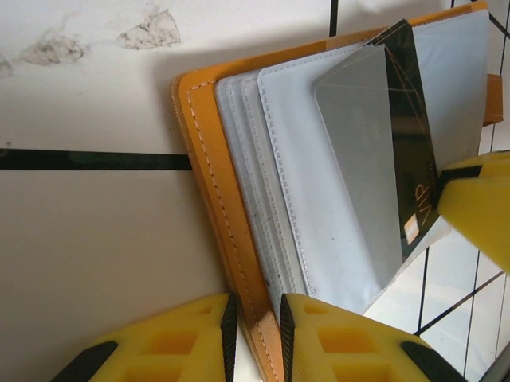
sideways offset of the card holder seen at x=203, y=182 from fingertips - left by 14 mm
